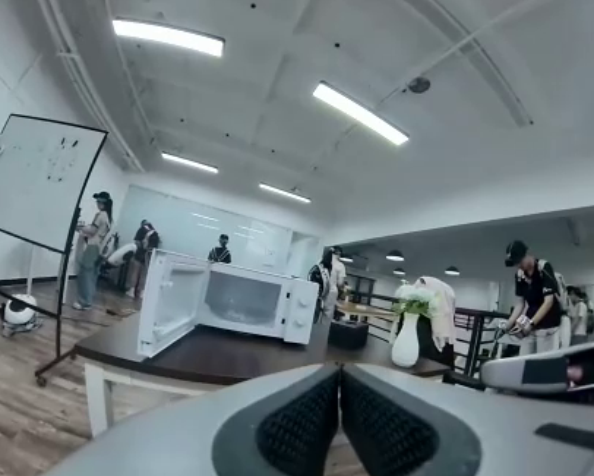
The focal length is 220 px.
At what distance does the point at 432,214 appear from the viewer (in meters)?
3.231

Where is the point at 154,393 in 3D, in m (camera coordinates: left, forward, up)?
(0.338, 0.403, -0.338)

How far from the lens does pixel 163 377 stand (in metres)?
0.425

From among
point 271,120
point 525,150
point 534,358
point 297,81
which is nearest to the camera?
point 534,358

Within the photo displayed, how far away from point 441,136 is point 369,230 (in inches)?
96.88

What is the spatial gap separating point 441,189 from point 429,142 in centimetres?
86.5

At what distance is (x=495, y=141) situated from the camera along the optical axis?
2.269 meters

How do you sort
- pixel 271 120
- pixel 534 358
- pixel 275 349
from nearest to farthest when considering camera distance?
pixel 534 358
pixel 275 349
pixel 271 120

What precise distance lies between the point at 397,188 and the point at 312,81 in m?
2.538

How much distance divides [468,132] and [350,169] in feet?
9.185

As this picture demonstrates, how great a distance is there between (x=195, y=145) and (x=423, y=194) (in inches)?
206.28

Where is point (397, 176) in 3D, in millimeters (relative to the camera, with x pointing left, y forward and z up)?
(-2012, 4153, 1298)

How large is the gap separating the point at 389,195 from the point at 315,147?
193.0cm

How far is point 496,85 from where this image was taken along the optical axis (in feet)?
5.275

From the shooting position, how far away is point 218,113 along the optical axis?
13.782 feet

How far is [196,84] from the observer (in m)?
3.446

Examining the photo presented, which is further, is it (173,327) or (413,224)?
(413,224)

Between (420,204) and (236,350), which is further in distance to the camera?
(420,204)

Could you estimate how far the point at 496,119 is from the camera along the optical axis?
211.2 centimetres

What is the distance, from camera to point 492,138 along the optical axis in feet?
7.579

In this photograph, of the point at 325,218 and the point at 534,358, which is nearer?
the point at 534,358

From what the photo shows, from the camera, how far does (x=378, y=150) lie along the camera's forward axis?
13.180ft

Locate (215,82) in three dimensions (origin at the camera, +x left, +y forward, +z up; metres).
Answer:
(1.453, 3.369, 2.623)
